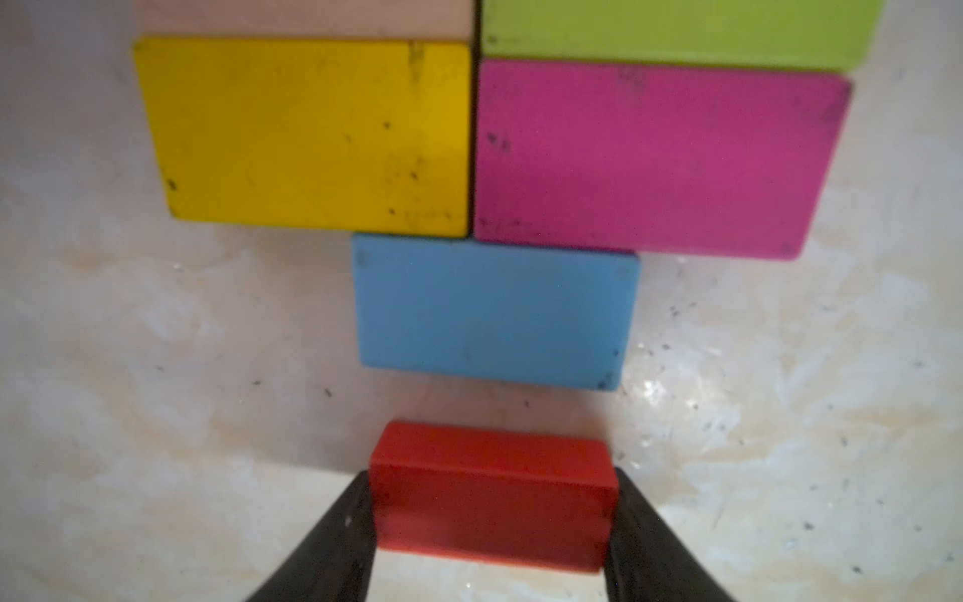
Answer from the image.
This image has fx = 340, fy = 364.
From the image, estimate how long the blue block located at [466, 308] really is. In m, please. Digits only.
0.057
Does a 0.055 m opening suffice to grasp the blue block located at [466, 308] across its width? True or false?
True
